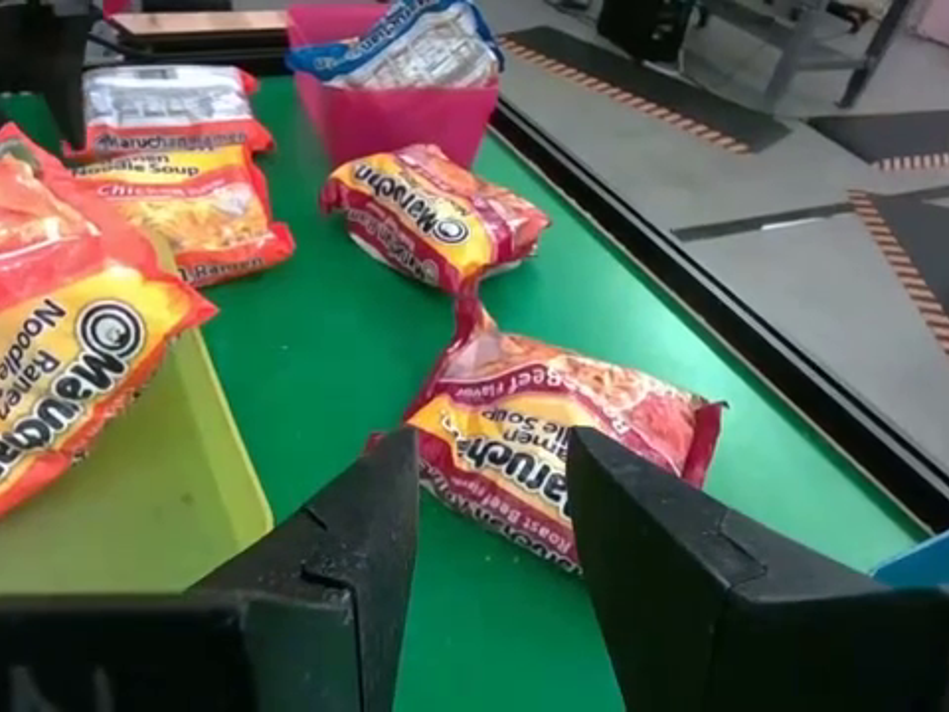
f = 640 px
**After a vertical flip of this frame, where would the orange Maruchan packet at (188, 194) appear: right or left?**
Left.

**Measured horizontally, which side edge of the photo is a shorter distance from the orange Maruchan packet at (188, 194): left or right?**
Left.

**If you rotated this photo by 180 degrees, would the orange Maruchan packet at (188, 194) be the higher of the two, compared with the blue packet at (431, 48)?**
Yes.

